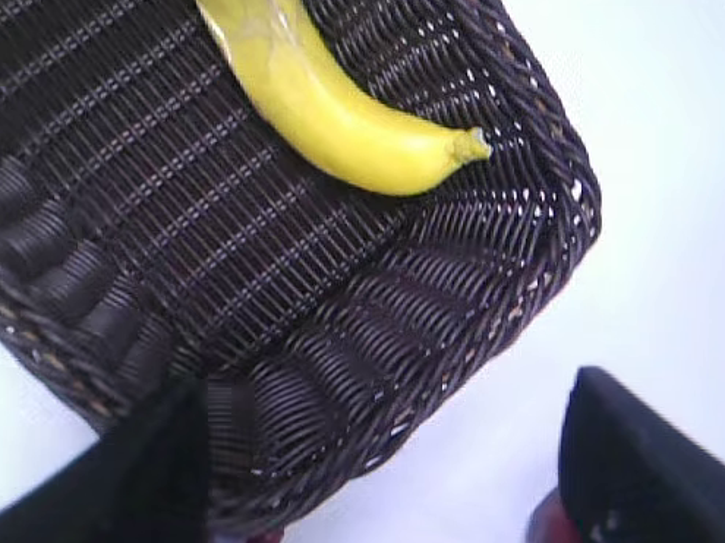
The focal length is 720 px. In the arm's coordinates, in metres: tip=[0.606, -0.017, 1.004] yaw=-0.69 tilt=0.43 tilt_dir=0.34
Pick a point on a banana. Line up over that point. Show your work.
Banana: at (381, 148)
Where the gripper would land: (283, 316)
Offset right in the image ≈ 0.032 m
Offset up in the image ≈ 0.065 m
Image right, in the arm's axes = (cos(yaw), sin(yaw)) = (cos(-0.69), sin(-0.69)) = (0.771, -0.637)
Image up, in the arm's axes = (-sin(yaw), cos(yaw)) = (0.637, 0.771)
Move = offset right × image right + offset up × image up = 0.032 × (0.771, -0.637) + 0.065 × (0.637, 0.771) = (0.066, 0.030) m
Goal = tip + move = (0.606, -0.017) + (0.066, 0.030) = (0.672, 0.013) m
Length of the move = √(0.066² + 0.030²) = 0.072 m
Already lined up (within 0.02 m)? 0.072 ≥ 0.02, so no
